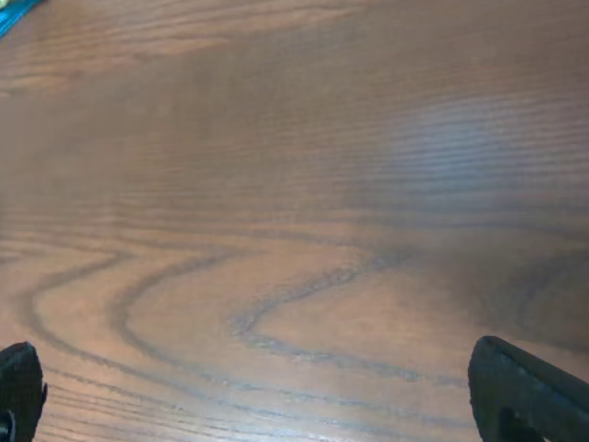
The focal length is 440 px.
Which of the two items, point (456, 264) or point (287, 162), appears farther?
point (287, 162)

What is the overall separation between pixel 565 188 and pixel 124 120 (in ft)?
1.03

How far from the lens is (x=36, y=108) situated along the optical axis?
41.0 centimetres

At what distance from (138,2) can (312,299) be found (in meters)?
0.34

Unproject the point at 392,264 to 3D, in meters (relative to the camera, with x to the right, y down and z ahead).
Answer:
(0.053, 0.024, 0.248)

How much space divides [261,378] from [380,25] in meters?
0.24

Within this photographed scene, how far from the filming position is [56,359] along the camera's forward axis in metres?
0.30

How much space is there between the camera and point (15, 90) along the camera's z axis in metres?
0.43

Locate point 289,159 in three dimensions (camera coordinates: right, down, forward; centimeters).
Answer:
(-0.4, -4.0, 29.3)

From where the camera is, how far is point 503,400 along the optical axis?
3.27 inches

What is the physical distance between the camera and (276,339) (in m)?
0.25

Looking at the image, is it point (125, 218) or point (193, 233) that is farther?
point (125, 218)

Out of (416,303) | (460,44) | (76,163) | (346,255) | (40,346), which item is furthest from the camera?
(76,163)

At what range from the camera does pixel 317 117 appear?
29.6 centimetres

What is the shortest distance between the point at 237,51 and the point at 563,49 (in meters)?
0.21

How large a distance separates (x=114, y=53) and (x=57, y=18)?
126 millimetres

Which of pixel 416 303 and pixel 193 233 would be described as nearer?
pixel 416 303

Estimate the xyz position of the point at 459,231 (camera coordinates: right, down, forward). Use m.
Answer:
(0.086, 0.006, 0.243)

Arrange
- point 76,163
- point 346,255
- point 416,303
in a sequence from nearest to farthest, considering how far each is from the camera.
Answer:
point 416,303 → point 346,255 → point 76,163

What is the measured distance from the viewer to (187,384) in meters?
0.26

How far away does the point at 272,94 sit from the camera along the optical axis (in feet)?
1.04

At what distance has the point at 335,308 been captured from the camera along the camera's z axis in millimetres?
250

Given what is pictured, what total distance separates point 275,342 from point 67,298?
0.559 ft
